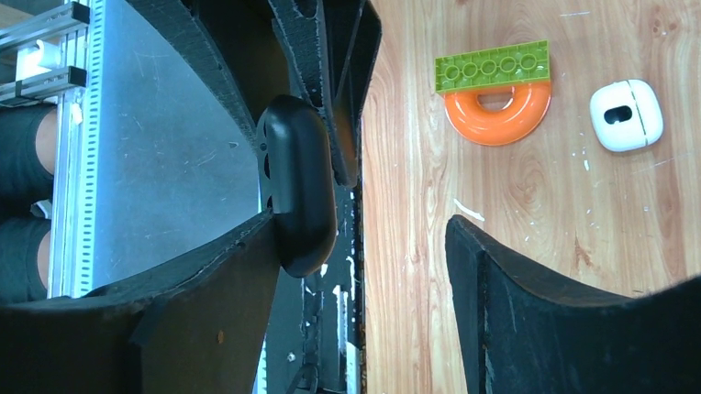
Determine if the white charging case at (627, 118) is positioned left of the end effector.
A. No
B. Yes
A. No
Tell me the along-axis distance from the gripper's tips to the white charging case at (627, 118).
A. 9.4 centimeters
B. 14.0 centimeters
B. 14.0 centimeters
